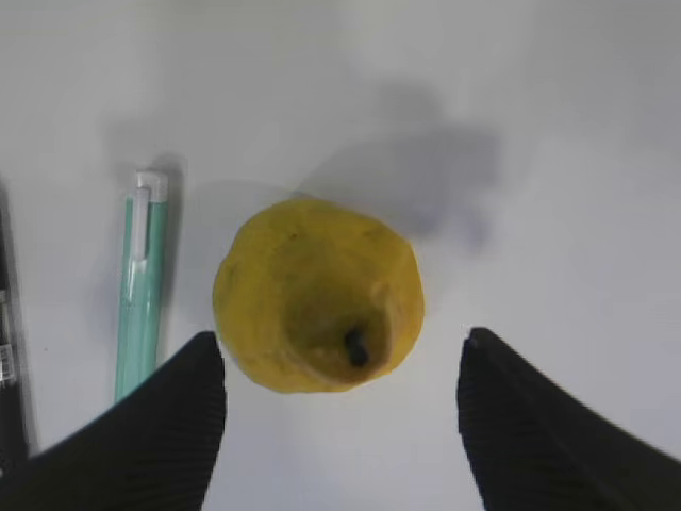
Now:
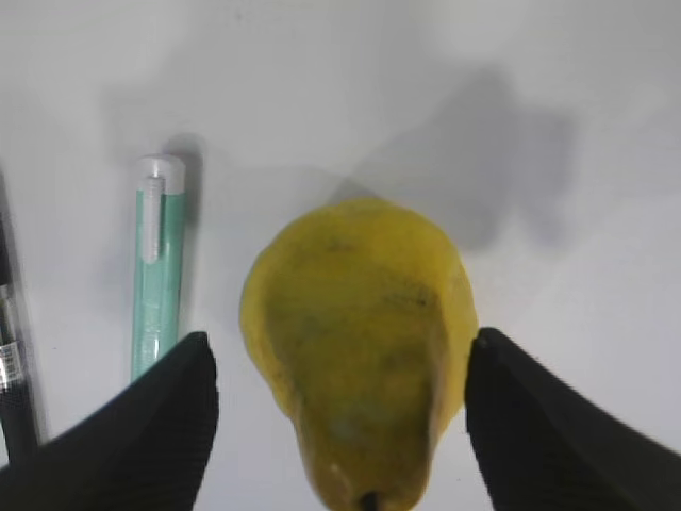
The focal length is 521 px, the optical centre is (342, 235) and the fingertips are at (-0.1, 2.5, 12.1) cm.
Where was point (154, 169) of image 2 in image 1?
[140, 183]
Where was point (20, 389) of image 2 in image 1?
[12, 388]
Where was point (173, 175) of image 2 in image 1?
[158, 186]
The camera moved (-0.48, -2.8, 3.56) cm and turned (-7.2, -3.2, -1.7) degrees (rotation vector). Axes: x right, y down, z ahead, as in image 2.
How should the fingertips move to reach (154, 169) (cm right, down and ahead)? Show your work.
Match in image 1: (140, 183)
Lens distortion: small
Corrected for the turn = (140, 183) rotated by (7.2, 3.2, 1.7) degrees = (172, 112)
Parallax in y = 112 - 169 = -57 px
Pixels from centre = 112 - 235 = -123 px
Depth = (focal length × move down - pixels from centre × move ahead) / parallax = (521 × (-2.8) - (-123) × 3.56) / (-57) = (-1458.8 - (-437.88)) / (-57) = -1020.92 / (-57) = 17.9 cm
Right of the camera = (x - centre x) × depth / focal length = (154 - 342) × 17.9 / 521 = -6.5 cm
Down from the camera = (y - centre y) × depth / focal length = (169 - 235) × 17.9 / 521 = -2.3 cm
From the fingertips = (right, down, depth) - fingertips = (-6.5, -2.3, 17.9) - (-0.1, 2.5, 12.1) = (-6.4, -4.8, 5.8) cm
Between the fingers? no
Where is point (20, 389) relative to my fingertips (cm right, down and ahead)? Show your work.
Match in image 1: (12, 388)
Lens distortion: small
Corrected for the turn = (12, 388) rotated by (7.2, 3.2, 1.7) degrees = (56, 307)
Parallax in y = 307 - 389 = -82 px
Pixels from centre = 307 - 235 = 72 px
Depth = (focal length × move down - pixels from centre × move ahead) / parallax = (521 × (-2.8) - 72 × 3.56) / (-82) = (-1458.8 - 256.32) / (-82) = -1715.12 / (-82) = 20.9 cm
Right of the camera ≈ -12.7 cm
Down from the camera ≈ 6.1 cm
From the fingertips = (right, down, depth) - fingertips = (-12.7, 6.1, 20.9) - (-0.1, 2.5, 12.1) = (-12.6, 3.6, 8.8) cm
Between the fingers? no
